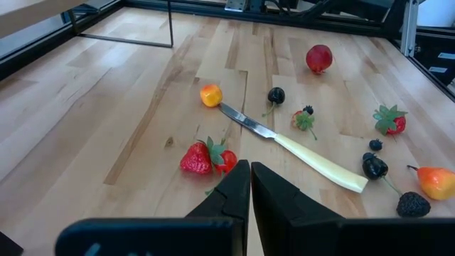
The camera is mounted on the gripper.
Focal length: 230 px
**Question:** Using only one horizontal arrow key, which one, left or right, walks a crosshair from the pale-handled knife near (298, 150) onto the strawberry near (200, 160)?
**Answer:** left

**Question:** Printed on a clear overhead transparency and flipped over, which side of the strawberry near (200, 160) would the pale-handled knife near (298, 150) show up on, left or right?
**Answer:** left

